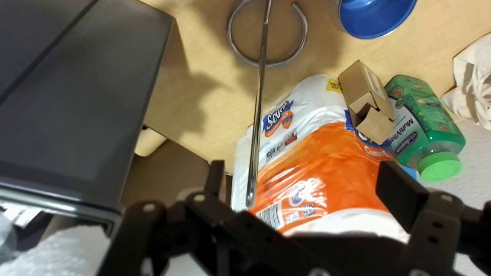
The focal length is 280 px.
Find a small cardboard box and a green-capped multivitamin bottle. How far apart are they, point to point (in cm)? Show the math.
Small cardboard box: pixel (369, 104), depth ≈ 47.0 cm
Green-capped multivitamin bottle: pixel (427, 140), depth ≈ 43.6 cm
Gap in the image plane ≈ 9.5 cm
Depth gap = 47.0 − 43.6 = 3.4 cm
Distance = √(gap in the image plane² + depth gap²) = √(9.5² + 3.4²) = 10.1 cm
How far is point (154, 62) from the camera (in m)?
0.360
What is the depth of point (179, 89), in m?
0.569
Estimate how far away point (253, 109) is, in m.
0.609
